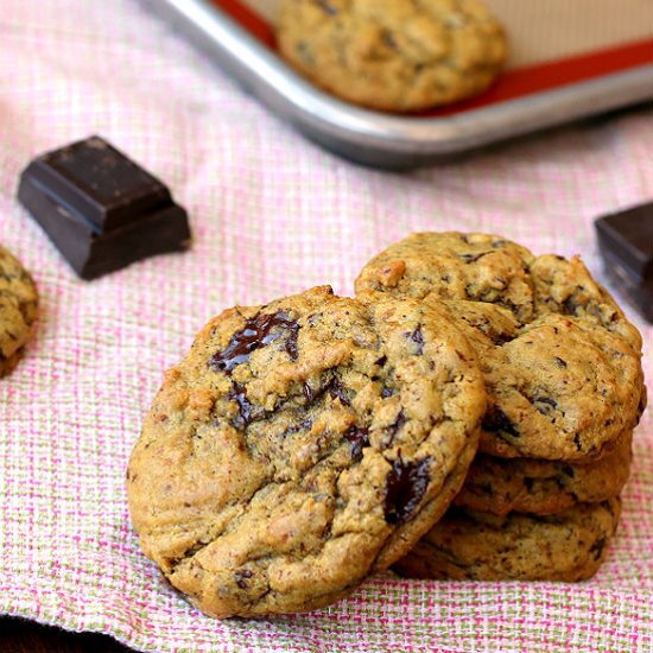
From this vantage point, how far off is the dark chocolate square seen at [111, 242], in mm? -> About 343 mm.
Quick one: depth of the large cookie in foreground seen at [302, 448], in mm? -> About 261 mm.
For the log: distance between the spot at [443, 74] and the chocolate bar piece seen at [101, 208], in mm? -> About 112 mm.
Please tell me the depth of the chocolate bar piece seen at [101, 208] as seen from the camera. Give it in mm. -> About 340 mm.
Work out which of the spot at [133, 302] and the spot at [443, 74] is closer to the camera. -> The spot at [133, 302].
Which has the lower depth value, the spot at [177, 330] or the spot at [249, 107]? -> The spot at [177, 330].
